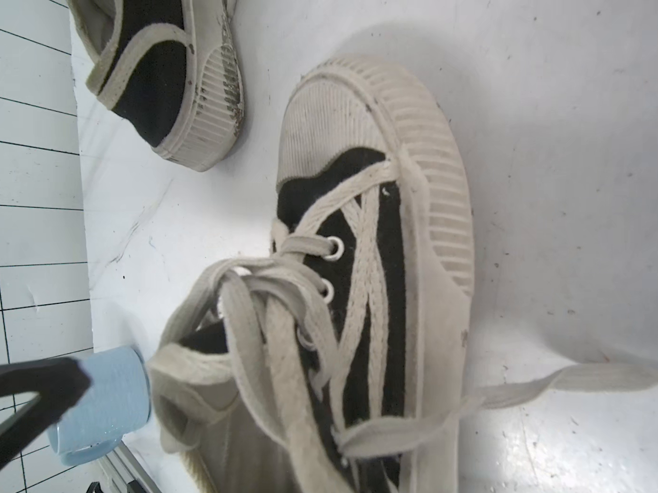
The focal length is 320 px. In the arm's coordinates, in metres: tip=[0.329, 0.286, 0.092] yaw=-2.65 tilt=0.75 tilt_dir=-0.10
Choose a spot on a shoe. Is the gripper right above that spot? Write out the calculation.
Shoe: pixel (164, 76)
Spot straight below the gripper: (452, 387)
Offset right in the image ~ -0.158 m
Offset up in the image ~ 0.157 m
Image right, in the arm's axes = (cos(yaw), sin(yaw)) = (cos(-2.65), sin(-2.65)) = (-0.882, -0.472)
Image up, in the arm's axes = (-sin(yaw), cos(yaw)) = (0.472, -0.882)
Move = offset right * image right + offset up * image up = -0.158 * (-0.882, -0.472) + 0.157 * (0.472, -0.882) = (0.213, -0.064) m
Goal = tip + move = (0.329, 0.286) + (0.213, -0.064) = (0.542, 0.222) m
Distance to move = sqrt(0.213**2 + (-0.064)**2) = 0.222 m
Lined up (within 0.02 m)? 0.222 >= 0.02, so no
